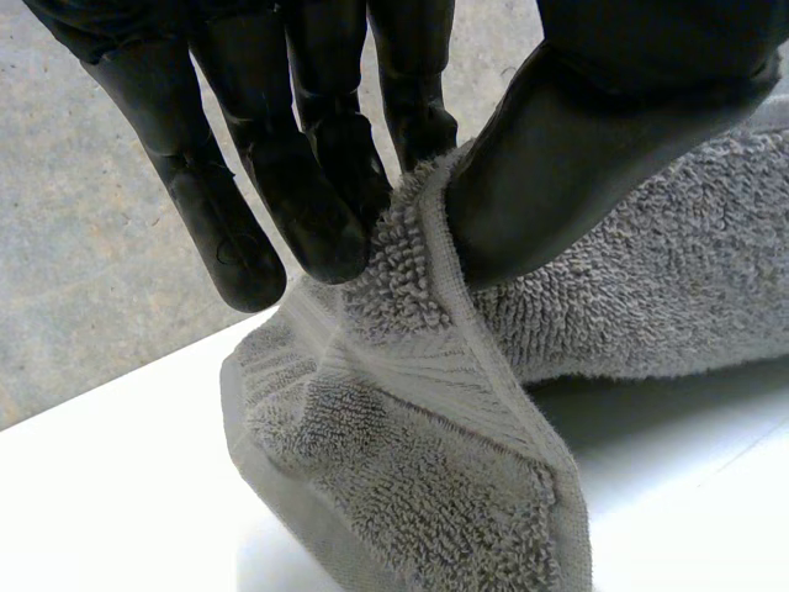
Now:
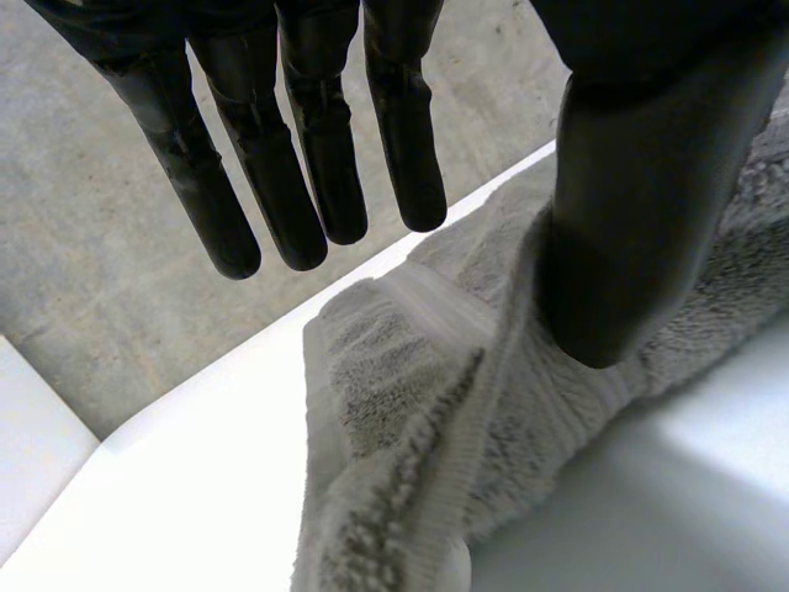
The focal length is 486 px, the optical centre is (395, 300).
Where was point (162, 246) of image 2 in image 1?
[44, 272]
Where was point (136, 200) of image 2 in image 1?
[23, 223]
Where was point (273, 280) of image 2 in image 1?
[160, 320]
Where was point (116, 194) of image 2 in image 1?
[1, 213]
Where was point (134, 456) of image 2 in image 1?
out of view
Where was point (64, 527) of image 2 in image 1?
out of view
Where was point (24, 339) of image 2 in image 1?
out of view
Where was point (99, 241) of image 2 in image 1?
out of view
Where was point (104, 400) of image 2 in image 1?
out of view
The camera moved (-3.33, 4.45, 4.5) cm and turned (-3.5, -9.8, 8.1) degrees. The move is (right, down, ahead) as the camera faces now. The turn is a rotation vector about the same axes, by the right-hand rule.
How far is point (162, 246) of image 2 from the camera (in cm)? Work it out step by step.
Match in image 1: (44, 272)
Lens distortion: small
Corrected for the turn = (44, 272) rotated by (3.5, 9.8, -8.1) degrees = (154, 286)
Disparity in y = 286 - 246 = 40 px
Pixels from centre = 286 - 300 = -14 px
Depth = (focal length * move down - pixels from centre * move ahead) / disparity = (486 * 4.45 - (-14) * 4.5) / 40 = (2162.7 - (-63)) / 40 = 2225.7 / 40 = 55.6 cm
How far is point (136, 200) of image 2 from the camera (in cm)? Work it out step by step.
Match in image 1: (23, 223)
Lens distortion: small
Corrected for the turn = (23, 223) rotated by (3.5, 9.8, -8.1) degrees = (130, 245)
Disparity in y = 245 - 200 = 45 px
Pixels from centre = 245 - 300 = -55 px
Depth = (focal length * move down - pixels from centre * move ahead) / disparity = (486 * 4.45 - (-55) * 4.5) / 45 = (2162.7 - (-247.5)) / 45 = 2410.2 / 45 = 53.6 cm
